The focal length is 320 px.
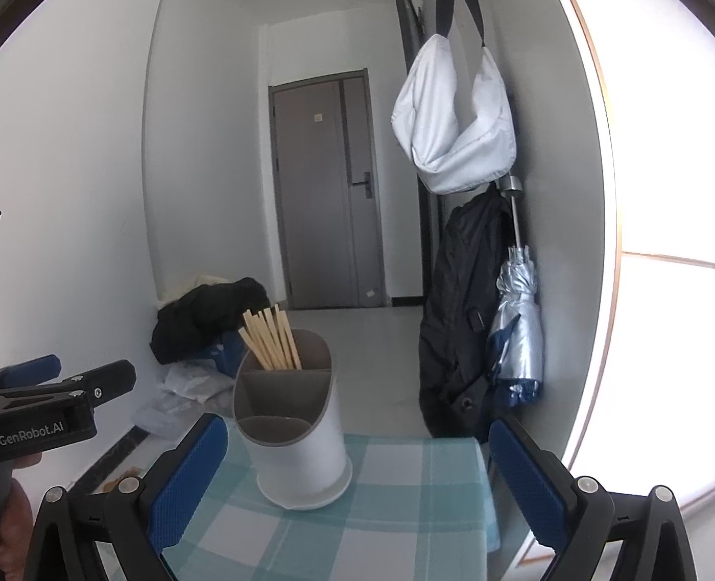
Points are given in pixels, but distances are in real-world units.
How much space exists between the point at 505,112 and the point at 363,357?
1448mm

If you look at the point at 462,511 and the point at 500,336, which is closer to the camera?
the point at 462,511

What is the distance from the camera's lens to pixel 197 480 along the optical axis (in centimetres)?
7.4

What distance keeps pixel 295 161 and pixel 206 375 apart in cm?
190.6

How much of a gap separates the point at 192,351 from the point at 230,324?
191 mm

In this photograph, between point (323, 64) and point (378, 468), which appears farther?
point (323, 64)

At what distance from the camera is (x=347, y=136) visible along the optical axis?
2326 mm

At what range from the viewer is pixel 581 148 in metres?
0.249

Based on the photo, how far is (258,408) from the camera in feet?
1.055

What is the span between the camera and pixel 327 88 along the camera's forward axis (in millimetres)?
2237

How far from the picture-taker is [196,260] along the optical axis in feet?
5.125

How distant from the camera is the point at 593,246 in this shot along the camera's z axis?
0.260 metres

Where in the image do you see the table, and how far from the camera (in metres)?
(453, 547), 0.211 metres

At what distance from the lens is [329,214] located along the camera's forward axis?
2508 mm

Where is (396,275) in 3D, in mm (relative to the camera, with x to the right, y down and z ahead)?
(317, -120, 2551)

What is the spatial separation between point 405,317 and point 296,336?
199.9cm

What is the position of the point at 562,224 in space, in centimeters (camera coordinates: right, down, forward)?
(25.2, -8.8, 32.6)
